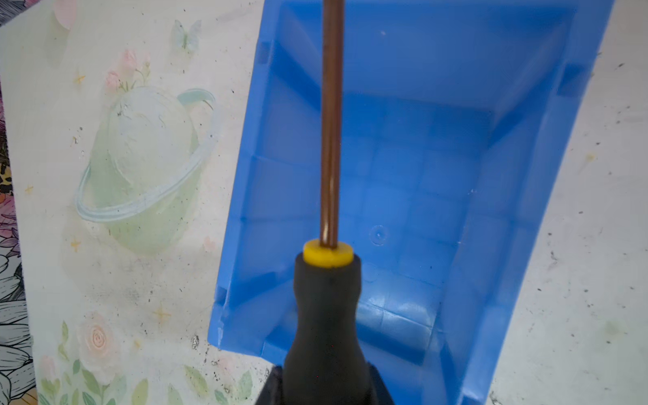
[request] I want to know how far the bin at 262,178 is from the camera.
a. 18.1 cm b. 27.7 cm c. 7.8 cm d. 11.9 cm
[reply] a.
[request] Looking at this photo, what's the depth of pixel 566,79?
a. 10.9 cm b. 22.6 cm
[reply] a.
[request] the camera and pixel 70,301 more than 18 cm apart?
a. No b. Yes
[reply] b.
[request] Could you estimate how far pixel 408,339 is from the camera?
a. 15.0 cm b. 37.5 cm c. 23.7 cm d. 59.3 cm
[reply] c.
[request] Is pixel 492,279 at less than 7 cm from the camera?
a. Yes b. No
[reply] b.
